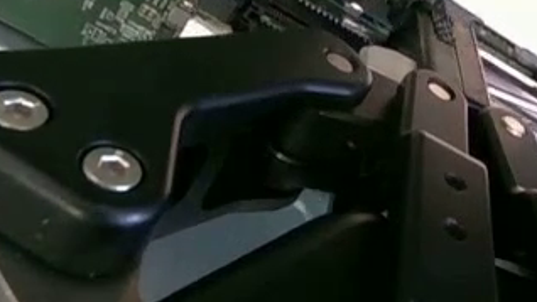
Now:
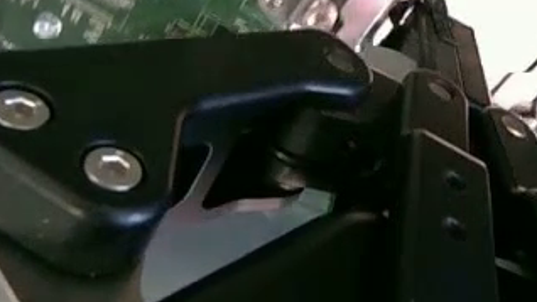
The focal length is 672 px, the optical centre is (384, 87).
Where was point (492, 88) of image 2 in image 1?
out of view
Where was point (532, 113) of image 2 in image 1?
out of view
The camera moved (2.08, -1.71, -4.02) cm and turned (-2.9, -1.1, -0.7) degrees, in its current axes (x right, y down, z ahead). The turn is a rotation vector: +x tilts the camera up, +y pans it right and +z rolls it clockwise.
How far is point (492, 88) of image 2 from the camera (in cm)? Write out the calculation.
In image 1: out of view, so can't triangulate
Estimated depth ~ 20.2 cm
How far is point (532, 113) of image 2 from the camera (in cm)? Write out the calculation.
In image 1: out of view, so can't triangulate
Estimated depth ~ 20.8 cm
